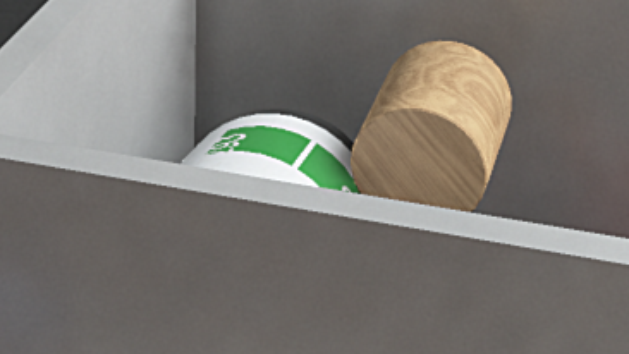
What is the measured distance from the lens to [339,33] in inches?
29.68

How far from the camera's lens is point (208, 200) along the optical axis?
1.686 feet

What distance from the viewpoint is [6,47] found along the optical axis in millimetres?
593

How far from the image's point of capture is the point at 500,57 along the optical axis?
740 millimetres

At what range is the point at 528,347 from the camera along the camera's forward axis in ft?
1.674

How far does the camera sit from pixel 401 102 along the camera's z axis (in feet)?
2.178

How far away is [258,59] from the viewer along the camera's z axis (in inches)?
30.30

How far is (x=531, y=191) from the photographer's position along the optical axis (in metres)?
0.767

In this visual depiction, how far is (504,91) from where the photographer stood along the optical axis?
703mm
